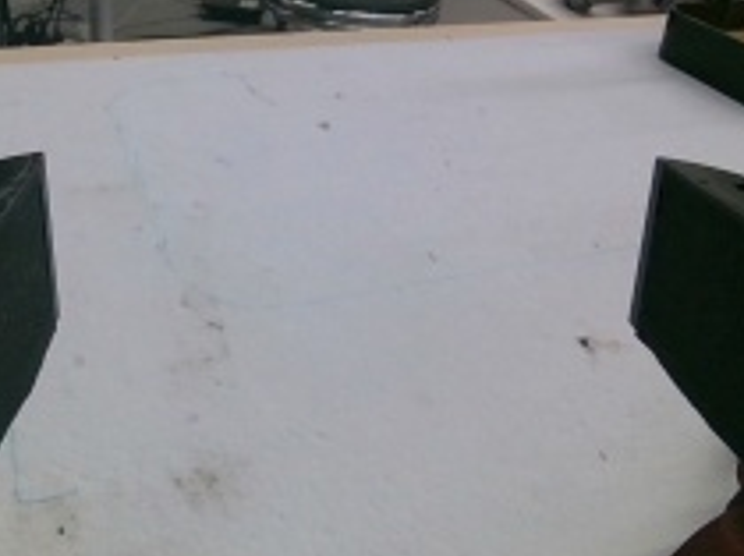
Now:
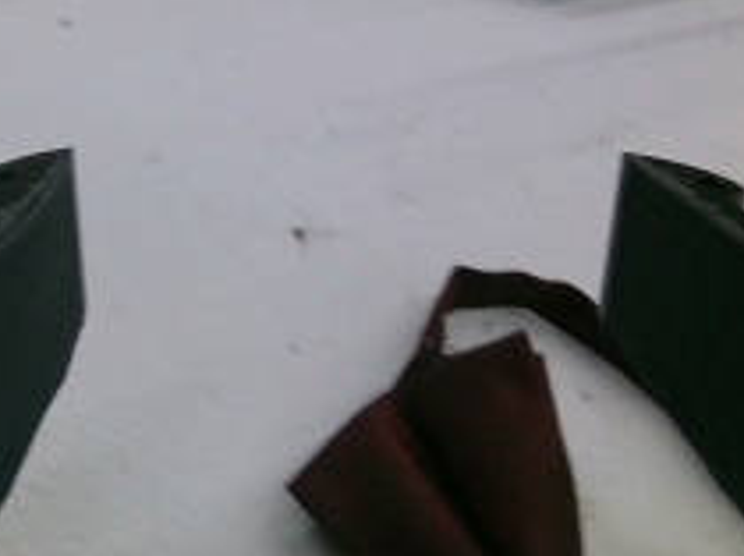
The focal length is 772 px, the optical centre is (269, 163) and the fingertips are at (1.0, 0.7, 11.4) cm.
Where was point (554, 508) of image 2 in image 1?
out of view
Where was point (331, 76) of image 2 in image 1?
[582, 190]
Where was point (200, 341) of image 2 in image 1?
[510, 439]
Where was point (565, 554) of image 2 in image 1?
out of view
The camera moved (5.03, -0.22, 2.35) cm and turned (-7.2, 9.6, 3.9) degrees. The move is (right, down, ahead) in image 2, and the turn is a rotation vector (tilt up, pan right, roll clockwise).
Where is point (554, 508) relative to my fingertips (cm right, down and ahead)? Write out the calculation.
Same point in image 1: out of view, so can't triangulate
Estimated depth ≈ 14.7 cm
Right of the camera = (x - centre x) * depth / focal length = (554 - 269) * 14.7 / 772 = 5.4 cm
Down from the camera = (y - centre y) * depth / focal length = (508 - 163) * 14.7 / 772 = 6.6 cm
From the fingertips = (right, down, depth) - fingertips = (5.4, 6.6, 14.7) - (1.0, 0.7, 11.4) = (4.4, 5.9, 3.3) cm
Between the fingers? no
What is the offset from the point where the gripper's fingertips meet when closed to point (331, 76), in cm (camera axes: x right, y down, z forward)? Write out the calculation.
Same point in image 1: (582, 190)
Lens distortion: small
With the camera's turn undone = (582, 190) rotated by (7.2, -9.6, -3.9) degrees = (439, 78)
Disparity in x = 439 - 331 = 108 px
Pixels from centre = 439 - 269 = 170 px
Depth = (focal length * move right - pixels from centre * move ahead) / disparity = (772 * 5.03 - 170 * 2.35) / 108 = (3883.16 - 399.5) / 108 = 3483.66 / 108 = 32.3 cm
Right of the camera = (x - centre x) * depth / focal length = (331 - 269) * 32.3 / 772 = 2.6 cm
Down from the camera = (y - centre y) * depth / focal length = (76 - 163) * 32.3 / 772 = -3.6 cm
From the fingertips = (right, down, depth) - fingertips = (2.6, -3.6, 32.3) - (1.0, 0.7, 11.4) = (1.6, -4.3, 20.9) cm
Between the fingers? no
